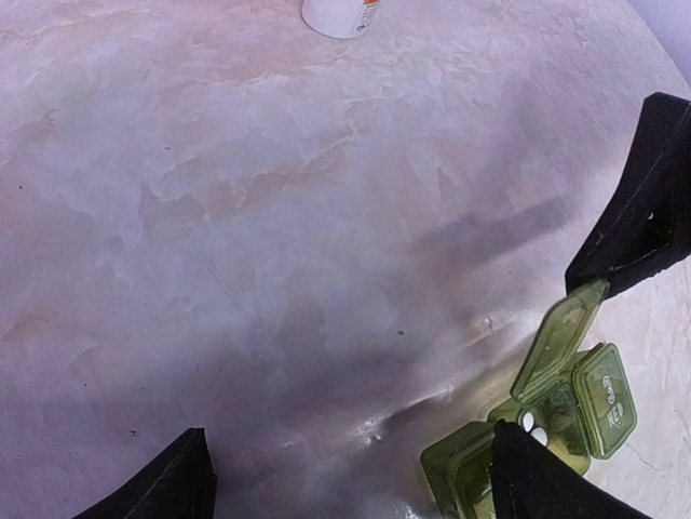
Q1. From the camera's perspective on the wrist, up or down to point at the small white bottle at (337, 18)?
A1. up

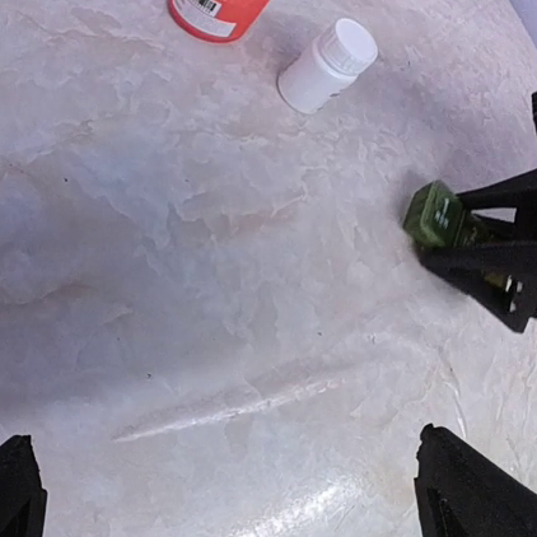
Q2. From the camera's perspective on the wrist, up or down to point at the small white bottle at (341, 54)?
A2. up

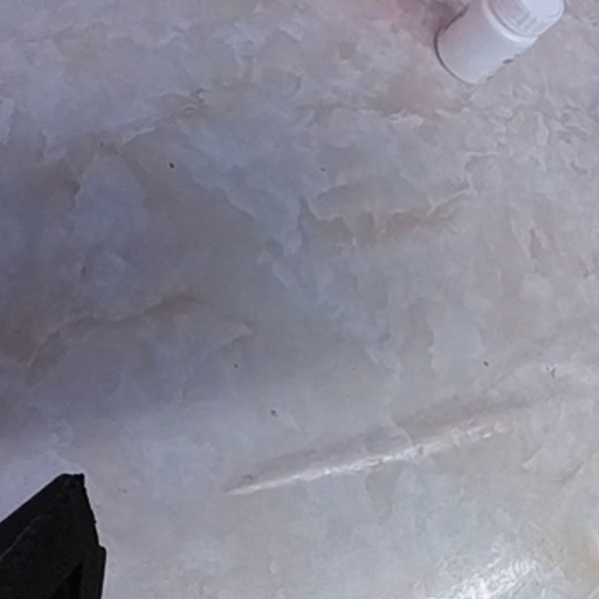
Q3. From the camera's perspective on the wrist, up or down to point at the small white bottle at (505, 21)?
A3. up

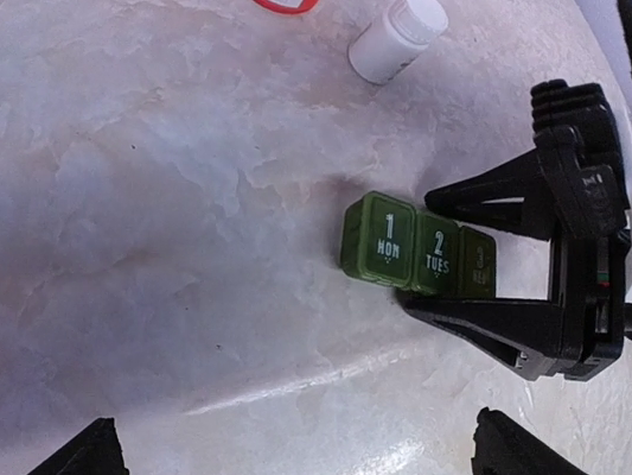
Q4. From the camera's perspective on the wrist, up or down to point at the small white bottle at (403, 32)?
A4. up

